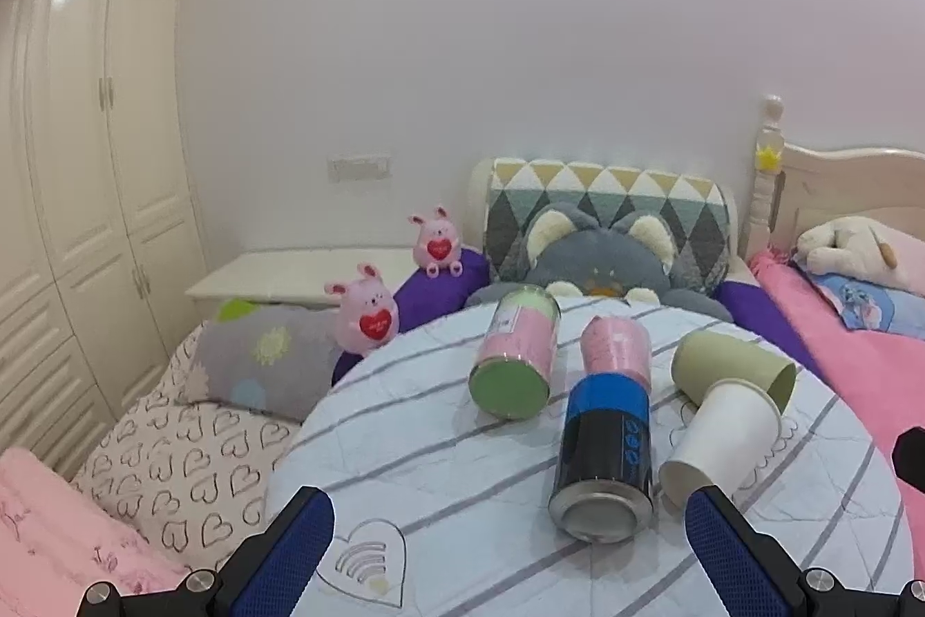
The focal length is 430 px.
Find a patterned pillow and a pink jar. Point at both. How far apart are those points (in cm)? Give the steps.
Patterned pillow: at (690, 204), depth ~ 100.5 cm
Pink jar: at (613, 344), depth ~ 35.5 cm
Difference in the image plane ~ 57.9 cm
Depth difference = 100.5 - 35.5 = 65.0 cm
Straight-line distance = sqrt(difference in the image plane**2 + depth difference**2) = sqrt(57.9**2 + 65.0**2) = 87.0 cm
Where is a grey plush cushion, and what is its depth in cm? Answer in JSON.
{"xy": [268, 359], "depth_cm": 97.6}
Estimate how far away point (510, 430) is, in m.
0.346
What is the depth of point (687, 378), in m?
0.360
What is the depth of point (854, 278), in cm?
85.7
